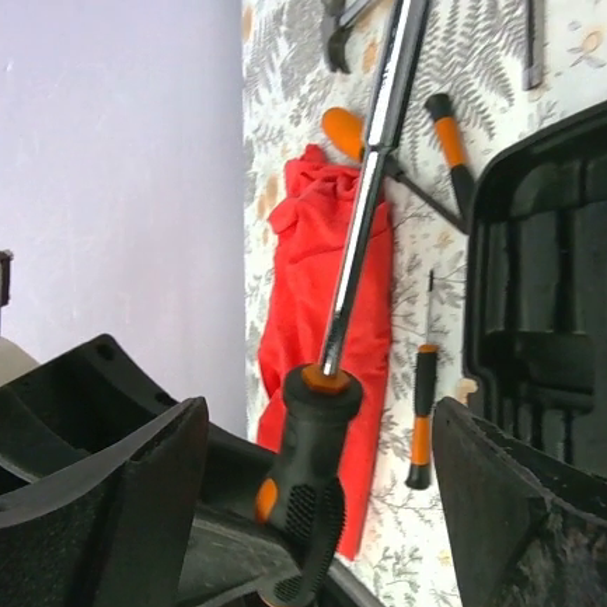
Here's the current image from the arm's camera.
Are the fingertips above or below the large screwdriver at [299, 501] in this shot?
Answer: above
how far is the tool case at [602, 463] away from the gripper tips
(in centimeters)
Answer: approximately 12.9 cm
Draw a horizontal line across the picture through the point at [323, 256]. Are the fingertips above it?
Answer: no
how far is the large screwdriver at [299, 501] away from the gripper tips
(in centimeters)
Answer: approximately 3.8 cm
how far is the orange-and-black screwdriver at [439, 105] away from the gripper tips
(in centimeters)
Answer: approximately 24.2 cm
